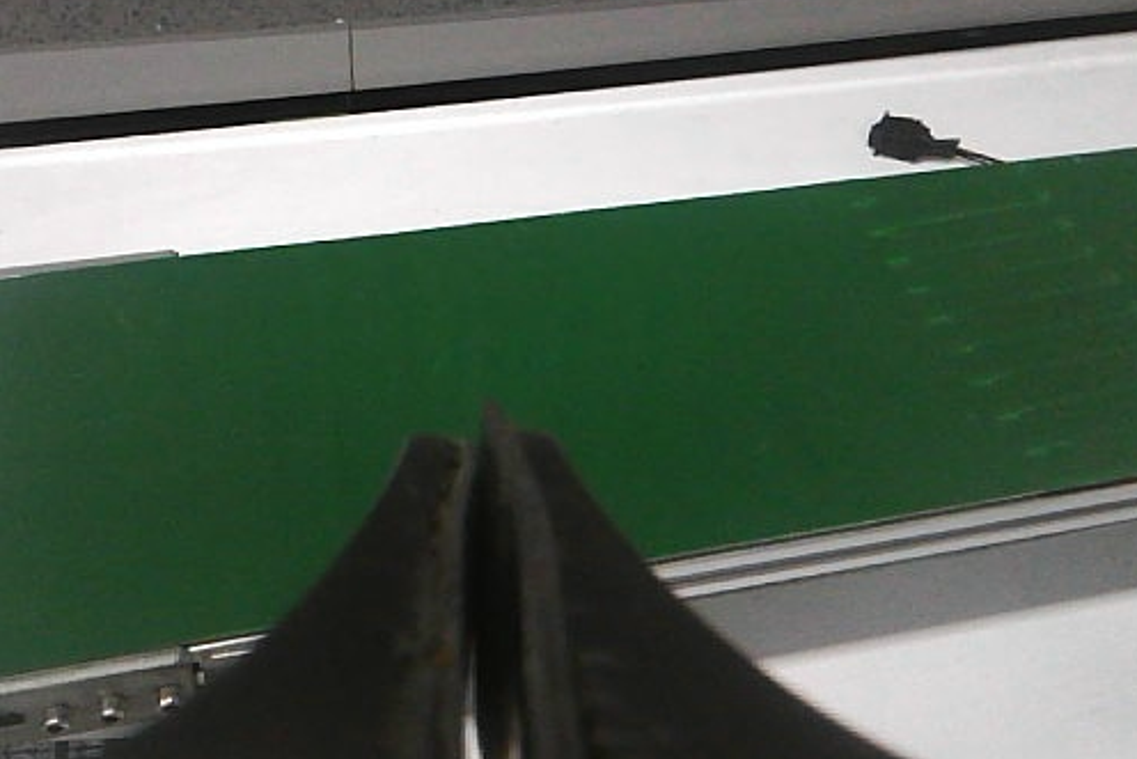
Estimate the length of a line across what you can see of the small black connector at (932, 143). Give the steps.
True span ~ 5.3 cm
Opposite edges: (869, 132), (975, 151)
Span in the image = sqrt((975 - 869)**2 + (151 - 132)**2) = 108 px
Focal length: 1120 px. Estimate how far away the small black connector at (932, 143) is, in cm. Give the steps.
Depth = focal length * true span / span in the image = 1120 * 5.3 / 108 = 55.0 cm
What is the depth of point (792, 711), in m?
0.07
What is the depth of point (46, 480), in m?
0.34
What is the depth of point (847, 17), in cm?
61.8
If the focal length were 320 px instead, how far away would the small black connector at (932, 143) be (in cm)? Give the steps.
Depth = focal length * true span / span in the image = 320 * 5.3 / 108 = 15.7 cm
